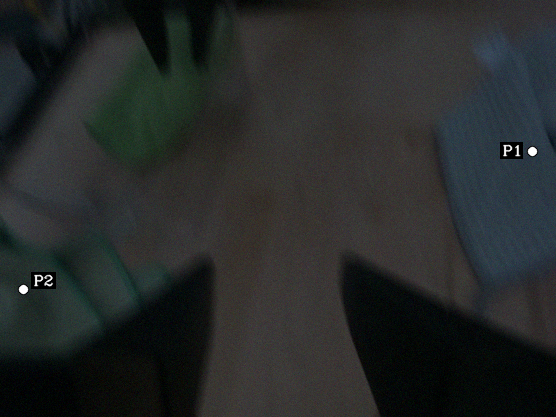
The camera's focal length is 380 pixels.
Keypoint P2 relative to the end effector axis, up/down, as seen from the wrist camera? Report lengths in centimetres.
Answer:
down 11.0 cm
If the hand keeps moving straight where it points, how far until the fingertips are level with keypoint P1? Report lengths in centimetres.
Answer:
17.2 cm
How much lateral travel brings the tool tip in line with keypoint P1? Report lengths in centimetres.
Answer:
right 19.7 cm
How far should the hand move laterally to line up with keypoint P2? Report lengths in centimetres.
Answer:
left 19.4 cm
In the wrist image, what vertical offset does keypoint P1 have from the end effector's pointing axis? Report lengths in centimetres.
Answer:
up 0.5 cm
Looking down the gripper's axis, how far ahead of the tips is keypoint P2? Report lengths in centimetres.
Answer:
17.1 cm
